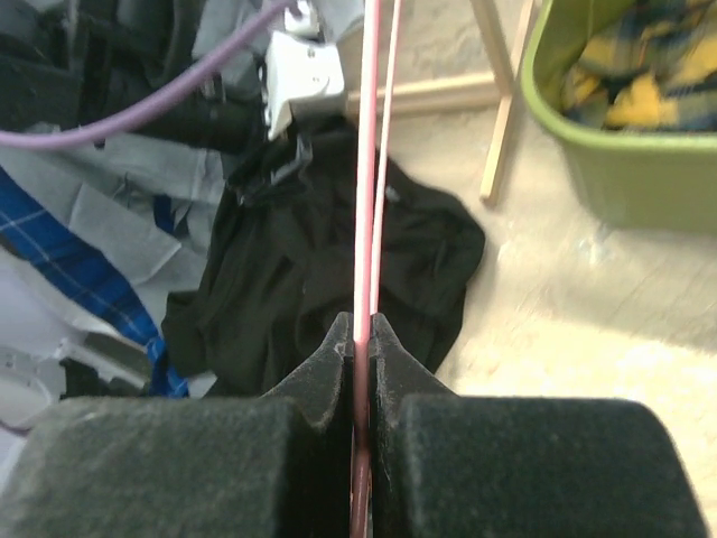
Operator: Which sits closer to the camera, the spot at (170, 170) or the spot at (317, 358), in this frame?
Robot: spot at (317, 358)
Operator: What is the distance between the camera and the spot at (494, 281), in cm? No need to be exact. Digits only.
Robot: 43
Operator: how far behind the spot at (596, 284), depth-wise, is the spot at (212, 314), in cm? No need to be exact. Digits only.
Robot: 10
